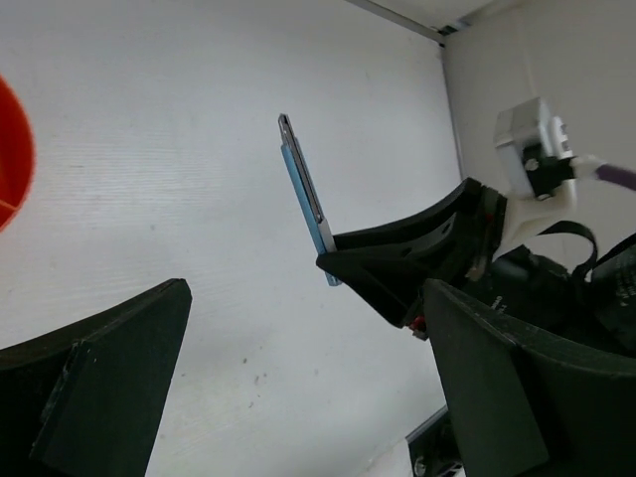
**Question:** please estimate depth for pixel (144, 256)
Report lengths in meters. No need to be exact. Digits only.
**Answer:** 0.37

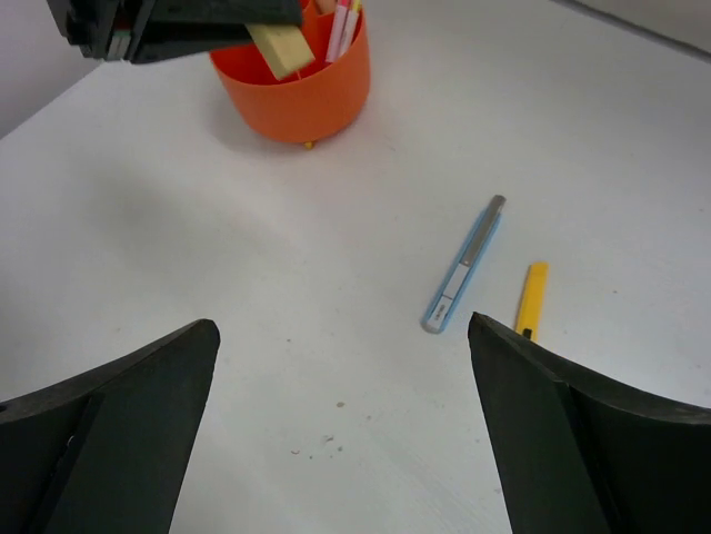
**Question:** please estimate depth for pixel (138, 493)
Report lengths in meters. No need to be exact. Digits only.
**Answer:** 0.10

